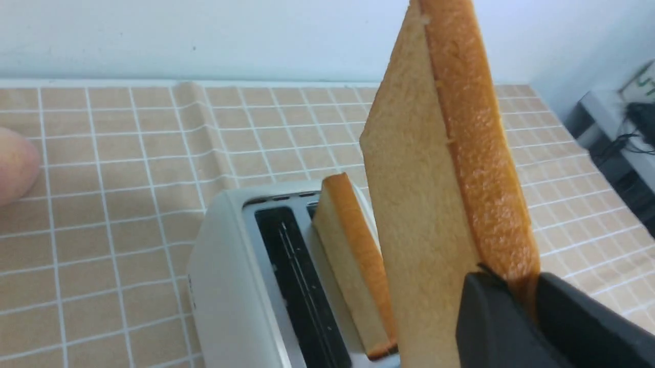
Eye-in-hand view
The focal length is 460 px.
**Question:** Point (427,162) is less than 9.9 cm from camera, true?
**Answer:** no

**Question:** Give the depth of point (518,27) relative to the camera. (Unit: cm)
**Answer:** 75.2 cm

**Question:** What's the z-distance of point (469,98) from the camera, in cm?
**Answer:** 12.9 cm

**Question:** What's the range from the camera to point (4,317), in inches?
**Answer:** 14.2 in

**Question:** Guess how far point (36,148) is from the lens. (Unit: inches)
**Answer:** 17.6 in

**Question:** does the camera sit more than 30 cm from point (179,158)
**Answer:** yes

